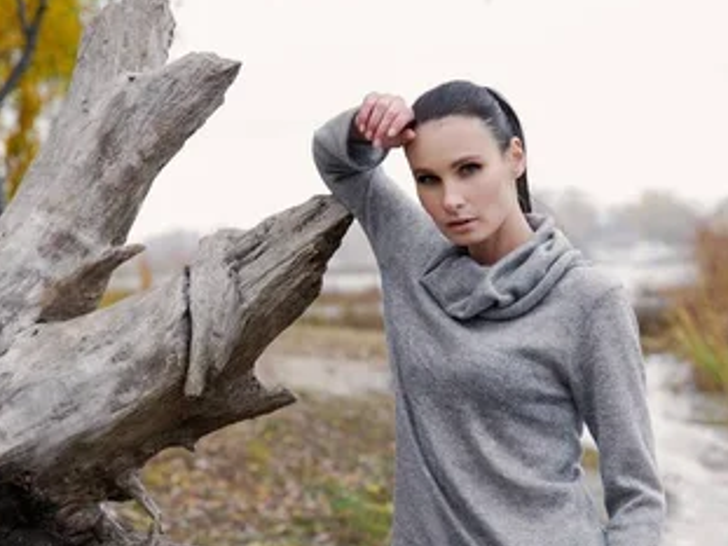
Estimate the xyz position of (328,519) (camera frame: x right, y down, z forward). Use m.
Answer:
(-0.19, 1.32, 8.30)

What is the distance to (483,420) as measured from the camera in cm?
292

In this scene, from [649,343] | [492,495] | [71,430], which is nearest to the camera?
[492,495]

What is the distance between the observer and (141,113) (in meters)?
3.90

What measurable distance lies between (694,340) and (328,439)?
6029 millimetres

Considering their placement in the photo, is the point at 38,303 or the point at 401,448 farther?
the point at 38,303

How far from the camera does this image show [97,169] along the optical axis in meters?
3.89

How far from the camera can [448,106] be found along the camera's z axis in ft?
9.87

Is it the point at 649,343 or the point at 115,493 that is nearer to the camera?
the point at 115,493

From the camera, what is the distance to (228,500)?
8491 mm

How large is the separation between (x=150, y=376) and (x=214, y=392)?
17 centimetres

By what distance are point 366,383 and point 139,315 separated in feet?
36.1

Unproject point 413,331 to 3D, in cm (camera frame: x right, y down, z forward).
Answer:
(10, 11, 305)

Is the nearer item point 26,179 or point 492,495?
point 492,495

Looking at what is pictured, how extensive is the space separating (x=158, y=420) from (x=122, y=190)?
692 mm

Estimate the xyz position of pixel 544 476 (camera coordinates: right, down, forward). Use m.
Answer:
(0.34, 0.38, 2.88)

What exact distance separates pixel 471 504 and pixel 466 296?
0.41 metres

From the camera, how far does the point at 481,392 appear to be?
291 centimetres

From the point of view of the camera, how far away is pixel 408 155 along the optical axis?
10.2ft

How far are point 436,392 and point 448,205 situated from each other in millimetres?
358

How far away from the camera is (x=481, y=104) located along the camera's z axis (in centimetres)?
299

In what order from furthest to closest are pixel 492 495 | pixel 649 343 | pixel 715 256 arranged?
pixel 649 343, pixel 715 256, pixel 492 495

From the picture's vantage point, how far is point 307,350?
55.2 feet
